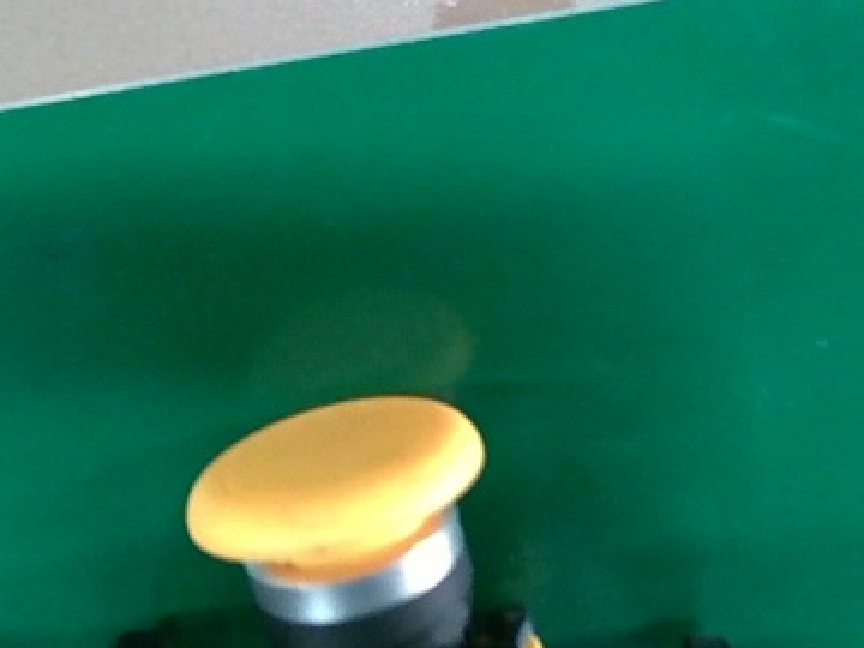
(1) Check the length of the yellow-capped button. [centimeters] Leave out the unit.
Solution: 4.0
